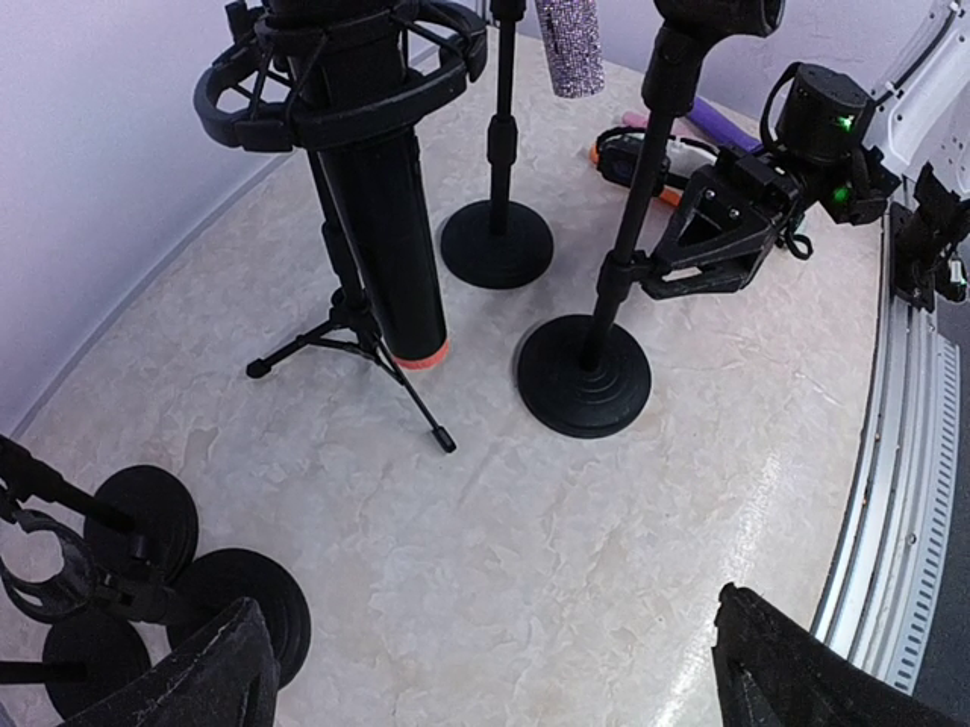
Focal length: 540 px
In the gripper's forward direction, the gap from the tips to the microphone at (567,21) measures 29.2 centimetres.
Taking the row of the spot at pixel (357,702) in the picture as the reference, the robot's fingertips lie above it.
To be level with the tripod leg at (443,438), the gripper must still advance 27.6 centimetres.
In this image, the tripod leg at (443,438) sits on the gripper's left.
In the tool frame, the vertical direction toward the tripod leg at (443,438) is down.
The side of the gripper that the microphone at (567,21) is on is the right.
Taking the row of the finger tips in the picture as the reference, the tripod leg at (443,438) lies above it.
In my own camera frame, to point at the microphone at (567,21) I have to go up.
